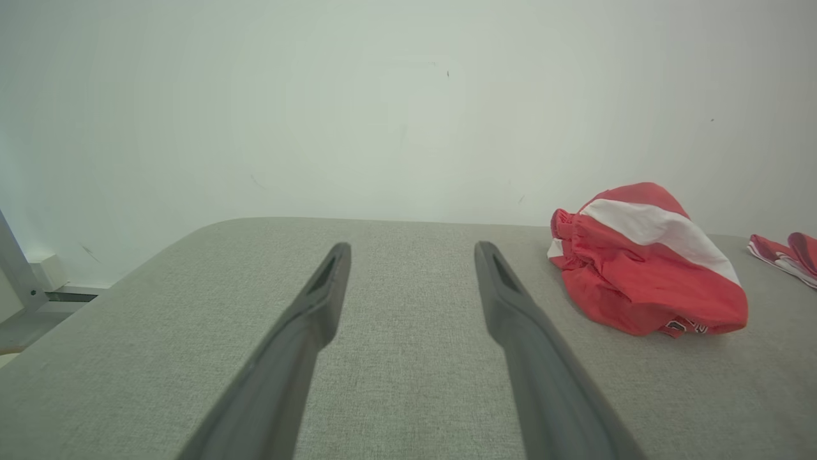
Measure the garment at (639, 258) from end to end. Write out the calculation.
True span ≈ 15.0 cm
Edges: (612, 188), (669, 335)
Apparent span = √((669 - 612)² + (335 - 188)²) = 158 px
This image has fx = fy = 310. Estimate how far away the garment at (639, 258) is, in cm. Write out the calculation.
Depth = focal length × true span / apparent span = 310 × 15.0 / 158 = 29.4 cm
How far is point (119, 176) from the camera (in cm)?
66.1
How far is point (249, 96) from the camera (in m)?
0.598
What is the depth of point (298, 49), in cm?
56.7
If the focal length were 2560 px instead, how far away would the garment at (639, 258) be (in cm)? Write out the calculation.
Depth = focal length × true span / apparent span = 2560 × 15.0 / 158 = 243.0 cm
